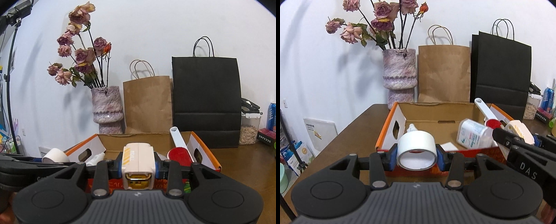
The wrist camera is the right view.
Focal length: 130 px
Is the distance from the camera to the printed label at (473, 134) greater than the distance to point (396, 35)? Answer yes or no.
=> no
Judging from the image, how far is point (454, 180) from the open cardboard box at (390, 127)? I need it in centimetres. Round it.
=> 23 centimetres
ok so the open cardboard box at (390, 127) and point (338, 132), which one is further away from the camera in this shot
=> point (338, 132)
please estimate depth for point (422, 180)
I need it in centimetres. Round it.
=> 22 centimetres
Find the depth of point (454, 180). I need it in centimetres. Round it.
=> 6 centimetres
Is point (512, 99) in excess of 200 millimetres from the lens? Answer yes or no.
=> yes
